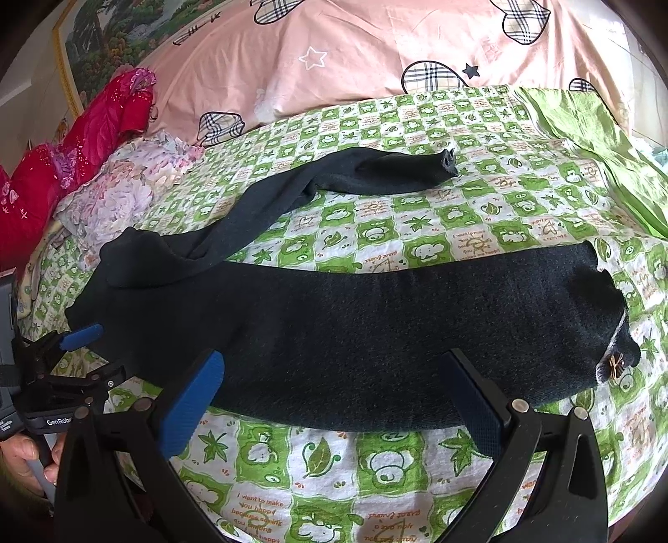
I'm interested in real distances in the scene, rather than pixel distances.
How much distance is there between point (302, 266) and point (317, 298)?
0.050m

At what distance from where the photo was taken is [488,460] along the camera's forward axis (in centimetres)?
8.6

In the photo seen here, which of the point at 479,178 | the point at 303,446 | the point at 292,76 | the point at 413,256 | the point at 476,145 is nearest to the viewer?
the point at 303,446

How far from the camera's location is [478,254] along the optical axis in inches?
7.03

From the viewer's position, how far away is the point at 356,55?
1.335 feet

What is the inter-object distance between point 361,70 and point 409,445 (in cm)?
62.9

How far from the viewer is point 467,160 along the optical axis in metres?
0.293

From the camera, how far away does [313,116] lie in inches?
19.26

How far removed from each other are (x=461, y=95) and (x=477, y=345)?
539mm

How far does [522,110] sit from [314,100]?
18.06 inches

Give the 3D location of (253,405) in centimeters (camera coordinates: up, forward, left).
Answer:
(-8.5, 14.7, 5.1)

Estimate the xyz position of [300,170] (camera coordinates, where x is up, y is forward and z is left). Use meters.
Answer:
(0.132, 0.302, 0.039)

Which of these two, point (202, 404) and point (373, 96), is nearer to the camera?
point (202, 404)

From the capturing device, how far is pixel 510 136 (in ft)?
0.995

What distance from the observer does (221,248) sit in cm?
24.6

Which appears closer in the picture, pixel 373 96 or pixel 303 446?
pixel 303 446

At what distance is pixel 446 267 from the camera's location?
170 millimetres

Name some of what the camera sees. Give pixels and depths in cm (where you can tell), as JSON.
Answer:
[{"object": "green cloth", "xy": [606, 138]}, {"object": "small bow", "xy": [614, 368]}, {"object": "pants", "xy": [355, 334], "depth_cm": 16.9}]
